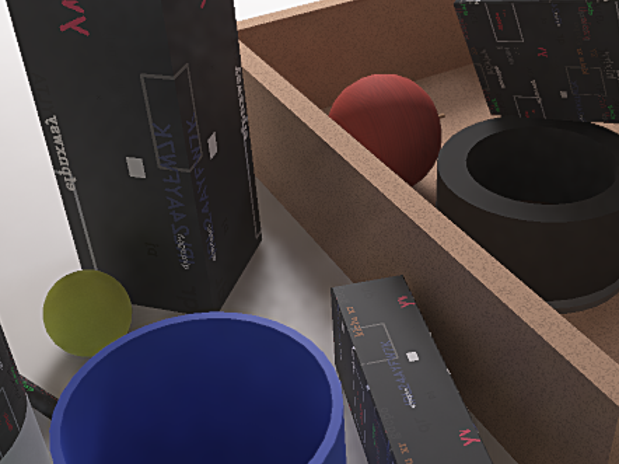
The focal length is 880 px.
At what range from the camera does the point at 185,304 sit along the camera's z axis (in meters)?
0.455

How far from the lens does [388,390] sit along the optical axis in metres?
0.338

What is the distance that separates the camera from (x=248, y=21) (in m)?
0.579

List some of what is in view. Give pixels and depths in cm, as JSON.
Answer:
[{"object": "box", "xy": [137, 79], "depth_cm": 38.2}, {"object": "ball", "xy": [86, 311], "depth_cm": 41.0}]

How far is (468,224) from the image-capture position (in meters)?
0.436

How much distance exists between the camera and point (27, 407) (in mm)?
356

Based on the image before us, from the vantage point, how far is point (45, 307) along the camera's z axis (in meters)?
0.419

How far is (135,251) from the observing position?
443 millimetres

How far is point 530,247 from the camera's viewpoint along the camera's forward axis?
16.63 inches
